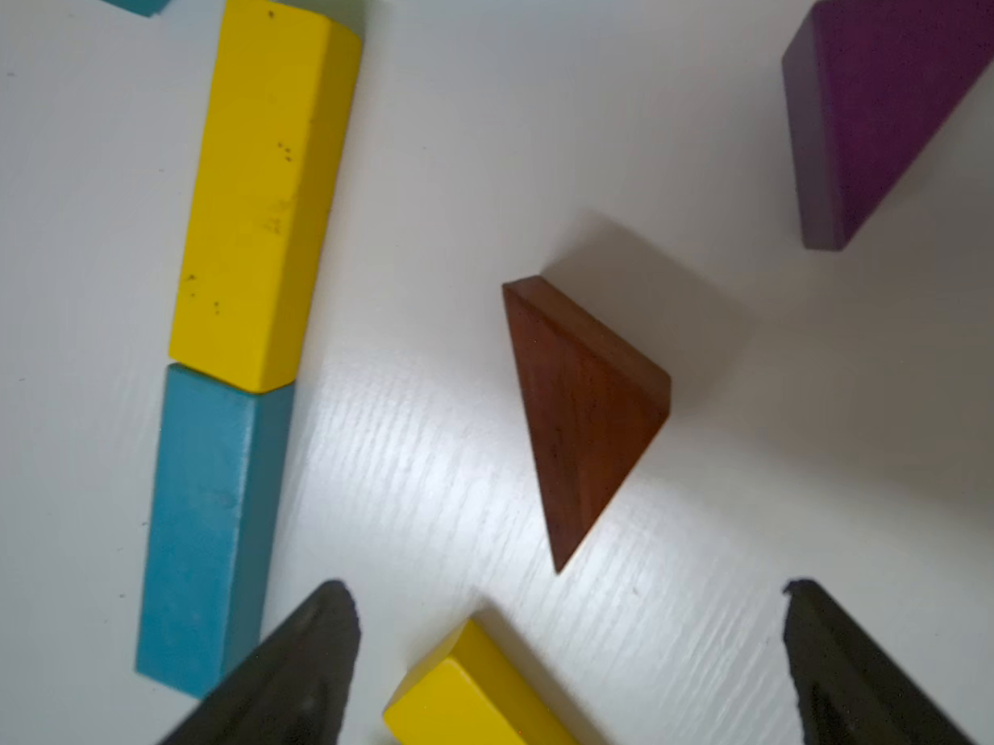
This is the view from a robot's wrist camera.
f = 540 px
Let me know the depth of the brown wedge seen at column 584, row 411.

0.109 m

Can you tell me the distance from the gripper's fingers to the purple wedge seen at column 881, row 86?

0.104 m

In the tool frame, what's the up-or-down component of the offset to the brown wedge seen at column 584, row 411 from the tool axis?

0.022 m up

